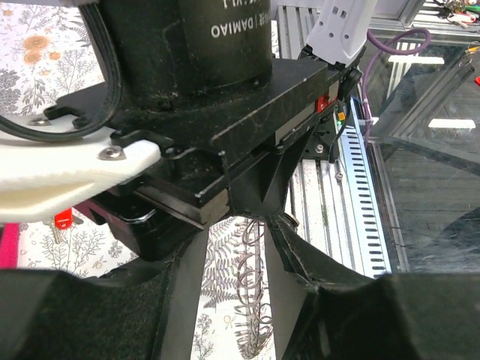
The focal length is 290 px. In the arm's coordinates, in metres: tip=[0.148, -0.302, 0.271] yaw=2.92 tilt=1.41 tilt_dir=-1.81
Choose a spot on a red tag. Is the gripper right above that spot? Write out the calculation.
Red tag: pixel (64, 219)
Going straight down, the gripper lands at: (234, 220)
Gap right in the image ≈ -0.224 m
Gap up in the image ≈ 0.103 m
Image right, in the arm's axes = (cos(yaw), sin(yaw)) = (cos(2.92), sin(2.92)) = (-0.976, 0.220)
Image up, in the arm's axes = (-sin(yaw), cos(yaw)) = (-0.220, -0.976)
Move = gap right · image right + gap up · image up = -0.224 · (-0.976, 0.220) + 0.103 · (-0.220, -0.976) = (0.196, -0.150) m
Target = tip + move = (0.148, -0.302) + (0.196, -0.150) = (0.344, -0.452) m
Length of the move = √(0.196² + (-0.150)²) = 0.247 m
Lined up (within 0.02 m)? 0.247 ≥ 0.02, so no
